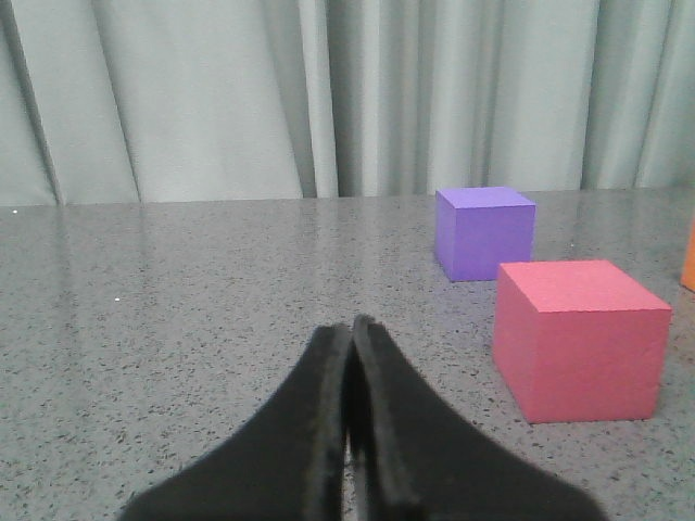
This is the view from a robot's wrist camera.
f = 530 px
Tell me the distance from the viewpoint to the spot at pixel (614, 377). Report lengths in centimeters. Its depth is about 24.6cm.
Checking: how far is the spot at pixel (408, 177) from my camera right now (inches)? Estimated at 27.2in.
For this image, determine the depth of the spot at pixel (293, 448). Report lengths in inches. Estimated at 2.7in.
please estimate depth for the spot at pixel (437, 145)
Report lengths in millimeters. It's roughly 665mm from the lens.
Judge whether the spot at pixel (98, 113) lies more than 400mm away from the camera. Yes.
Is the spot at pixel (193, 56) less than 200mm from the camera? No.
